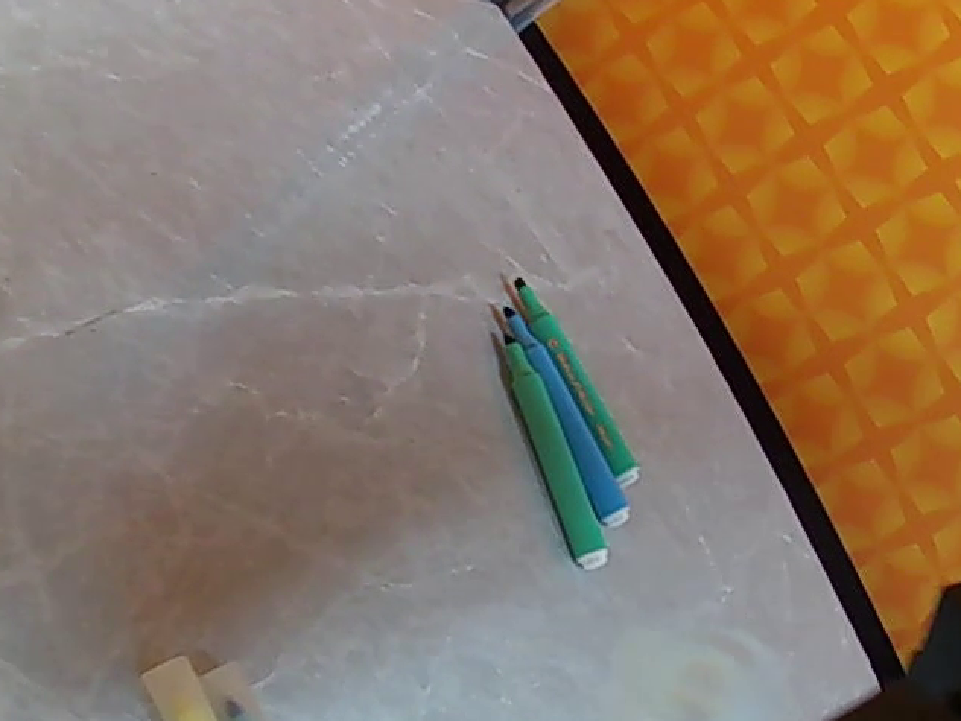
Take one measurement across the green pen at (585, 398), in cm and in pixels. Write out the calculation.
Actual size ≈ 12.4 cm
Endpoints: (517, 277), (633, 482)
Apparent size = √((633 − 517)² + (482 − 277)²) = 236 px
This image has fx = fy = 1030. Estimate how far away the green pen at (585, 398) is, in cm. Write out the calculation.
Depth = focal length × actual size / apparent size = 1030 × 12.4 / 236 = 54.1 cm
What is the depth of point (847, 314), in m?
0.735
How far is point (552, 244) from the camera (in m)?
0.608
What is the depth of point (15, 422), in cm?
29.5
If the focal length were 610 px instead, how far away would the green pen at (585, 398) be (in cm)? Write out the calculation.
Depth = focal length × actual size / apparent size = 610 × 12.4 / 236 = 32.1 cm
